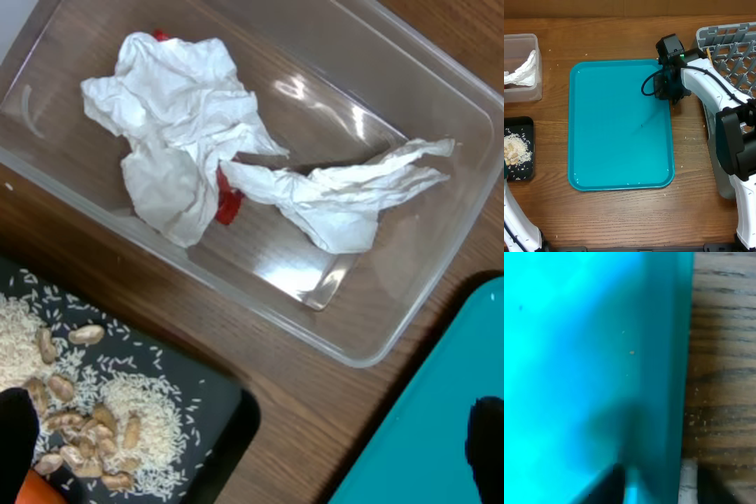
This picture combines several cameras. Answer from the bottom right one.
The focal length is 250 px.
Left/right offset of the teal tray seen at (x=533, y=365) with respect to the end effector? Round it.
5 cm left
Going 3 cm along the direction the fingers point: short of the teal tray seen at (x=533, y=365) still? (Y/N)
N
